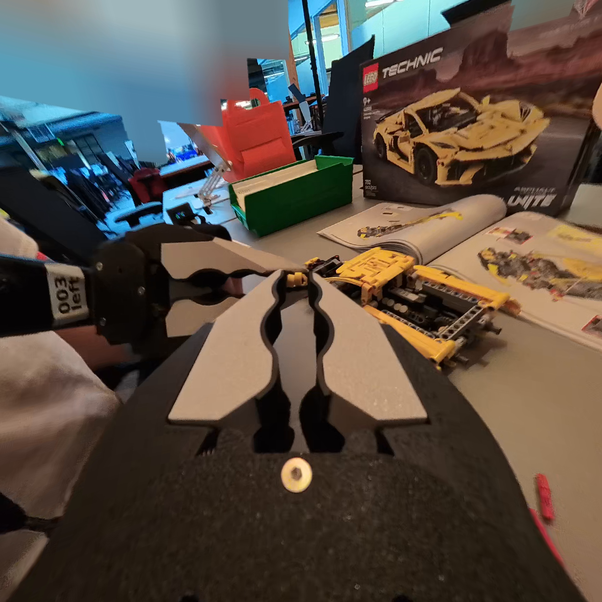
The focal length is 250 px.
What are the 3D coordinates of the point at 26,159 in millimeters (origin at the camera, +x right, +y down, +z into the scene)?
(-5128, -2639, 4719)

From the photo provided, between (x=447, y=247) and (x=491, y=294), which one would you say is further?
(x=447, y=247)

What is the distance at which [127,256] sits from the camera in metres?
0.176

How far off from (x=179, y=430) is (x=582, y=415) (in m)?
0.265

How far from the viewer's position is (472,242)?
13.58 inches

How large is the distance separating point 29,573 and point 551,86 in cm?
56.9

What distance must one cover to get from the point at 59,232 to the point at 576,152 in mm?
1372

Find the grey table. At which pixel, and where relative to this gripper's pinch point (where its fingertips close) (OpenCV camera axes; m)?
(521,407), offset (0.169, 0.097, 0.041)

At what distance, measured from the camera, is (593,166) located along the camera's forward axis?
1.102 m

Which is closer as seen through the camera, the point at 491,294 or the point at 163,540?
the point at 163,540

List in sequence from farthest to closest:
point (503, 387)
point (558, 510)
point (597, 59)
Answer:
1. point (597, 59)
2. point (503, 387)
3. point (558, 510)

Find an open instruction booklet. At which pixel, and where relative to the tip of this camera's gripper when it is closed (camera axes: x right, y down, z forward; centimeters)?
(423, 224), offset (18.4, -9.8, 22.5)

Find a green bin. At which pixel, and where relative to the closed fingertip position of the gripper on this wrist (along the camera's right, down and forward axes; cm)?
(293, 195), offset (-1.7, -22.6, 42.6)

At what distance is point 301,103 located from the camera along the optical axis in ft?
10.669

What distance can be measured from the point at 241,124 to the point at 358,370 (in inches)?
44.82

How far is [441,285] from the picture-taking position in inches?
10.23

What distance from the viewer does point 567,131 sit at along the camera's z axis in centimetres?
33.5

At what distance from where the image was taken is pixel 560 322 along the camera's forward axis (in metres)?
0.241

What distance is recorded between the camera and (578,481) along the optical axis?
0.507 feet

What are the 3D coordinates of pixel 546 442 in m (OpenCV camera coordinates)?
(0.168, 0.097, 0.173)
